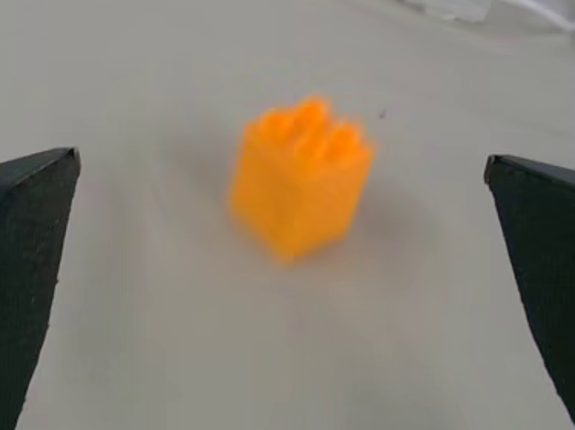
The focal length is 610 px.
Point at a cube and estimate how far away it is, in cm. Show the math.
Pixel: (300, 175)
Endpoints: (270, 252), (323, 100)
Apparent size = √((323 − 270)² + (252 − 100)²) = 161 px
Actual size ≈ 5.8 cm
Distance from the camera = focal length × actual size ÷ apparent size = 610 × 5.8 ÷ 161 = 22.0 cm
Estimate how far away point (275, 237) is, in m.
0.21
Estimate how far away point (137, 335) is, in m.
0.17
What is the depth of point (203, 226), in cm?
21.4
